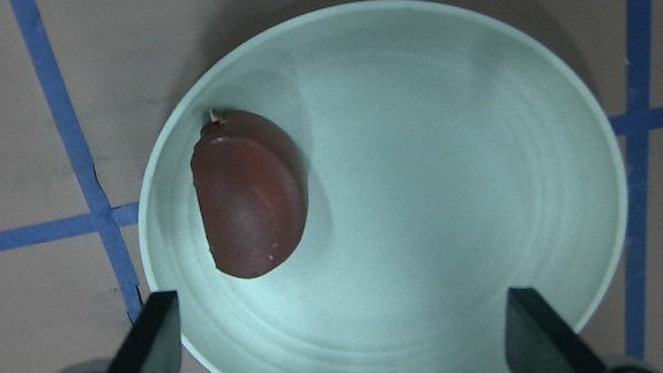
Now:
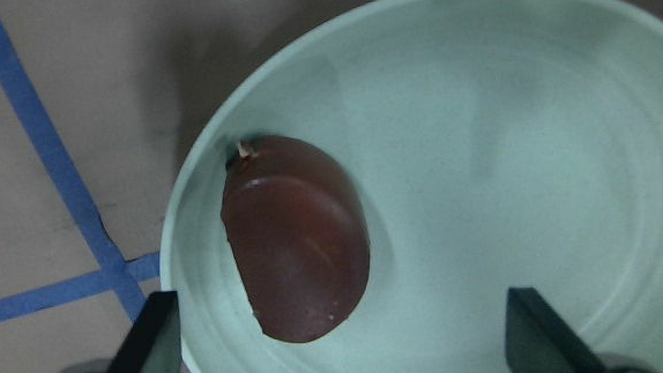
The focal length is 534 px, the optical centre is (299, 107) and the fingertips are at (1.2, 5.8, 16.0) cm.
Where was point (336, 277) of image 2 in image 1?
[277, 223]
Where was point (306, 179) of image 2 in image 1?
[260, 142]
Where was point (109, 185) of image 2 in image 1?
[104, 141]
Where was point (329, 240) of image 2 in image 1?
[274, 193]
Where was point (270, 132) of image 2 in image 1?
[239, 108]
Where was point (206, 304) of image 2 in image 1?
[173, 247]
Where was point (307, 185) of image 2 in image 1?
[261, 147]
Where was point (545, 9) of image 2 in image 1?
[460, 31]
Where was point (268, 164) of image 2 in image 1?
[232, 128]
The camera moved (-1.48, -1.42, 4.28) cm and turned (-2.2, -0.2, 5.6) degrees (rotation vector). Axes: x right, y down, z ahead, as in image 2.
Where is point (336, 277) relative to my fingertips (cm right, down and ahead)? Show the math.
Match in image 1: (277, 223)
Lens distortion: small
Without the rotation = (277, 223) rotated by (2.2, 0.2, -5.6) degrees = (289, 203)
Disparity in y = 203 − 277 = -74 px
Pixels from centre = 203 − 107 = 96 px
Depth = (focal length × move down − pixels from centre × move ahead) / disparity = (534 × (-1.42) − 96 × 4.28) / (-74) = (-758.28 − 410.88) / (-74) = -1169.16 / (-74) = 15.8 cm
Right of the camera = (x − centre x) × depth / focal length = (336 − 299) × 15.8 / 534 = 1.1 cm
Down from the camera = (y − centre y) × depth / focal length = (277 − 107) × 15.8 / 534 = 5.0 cm
From the fingertips = (right, down, depth) − fingertips = (1.1, 5.0, 15.8) − (1.2, 5.8, 16.0) = (-0.1, -0.8, -0.2) cm
Between the fingers? yes
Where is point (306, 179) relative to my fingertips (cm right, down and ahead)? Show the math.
Match in image 1: (260, 142)
Lens distortion: small
Without the rotation = (260, 142) rotated by (2.2, 0.2, -5.6) degrees = (265, 125)
Disparity in y = 125 − 179 = -54 px
Pixels from centre = 125 − 107 = 18 px
Depth = (focal length × move down − pixels from centre × move ahead) / disparity = (534 × (-1.42) − 18 × 4.28) / (-54) = (-758.28 − 77.04) / (-54) = -835.32 / (-54) = 15.5 cm
Right of the camera = (x − centre x) × depth / focal length = (306 − 299) × 15.5 / 534 = 0.2 cm
Down from the camera = (y − centre y) × depth / focal length = (179 − 107) × 15.5 / 534 = 2.1 cm
From the fingertips = (right, down, depth) − fingertips = (0.2, 2.1, 15.5) − (1.2, 5.8, 16.0) = (-1.0, -3.7, -0.5) cm
Between the fingers? no
